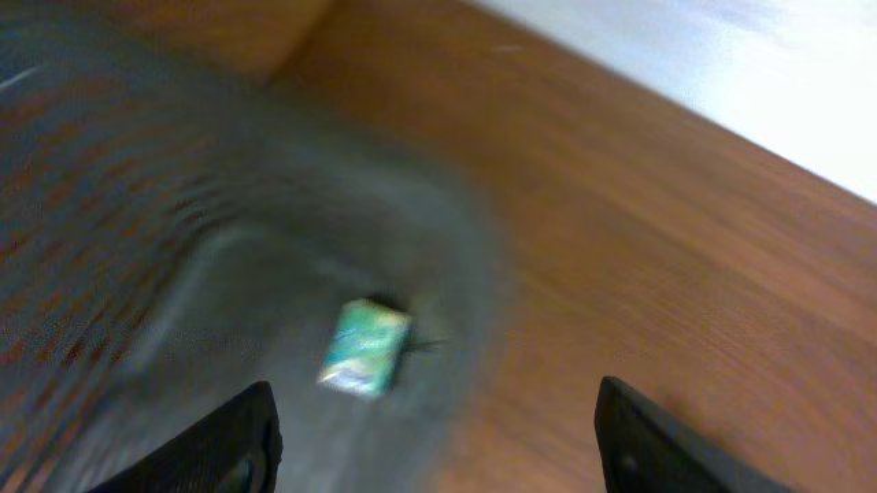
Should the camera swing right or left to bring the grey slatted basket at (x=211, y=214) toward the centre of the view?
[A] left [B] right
[A]
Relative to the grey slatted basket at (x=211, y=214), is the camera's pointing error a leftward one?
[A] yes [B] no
[B]
